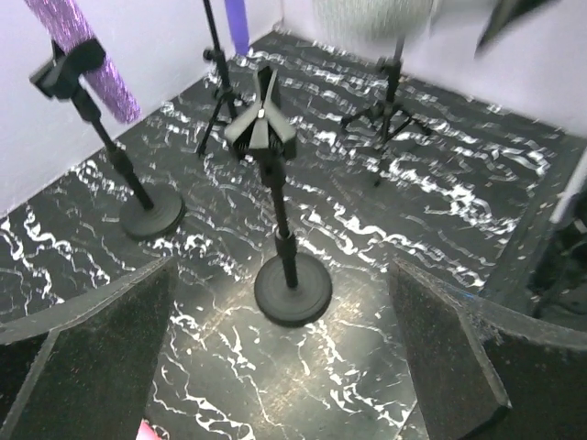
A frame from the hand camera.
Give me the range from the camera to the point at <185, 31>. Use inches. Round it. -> 29 inches
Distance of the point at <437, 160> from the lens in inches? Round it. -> 25 inches
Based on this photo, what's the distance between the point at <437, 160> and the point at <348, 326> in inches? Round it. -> 13 inches
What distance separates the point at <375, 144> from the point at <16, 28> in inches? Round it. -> 23 inches
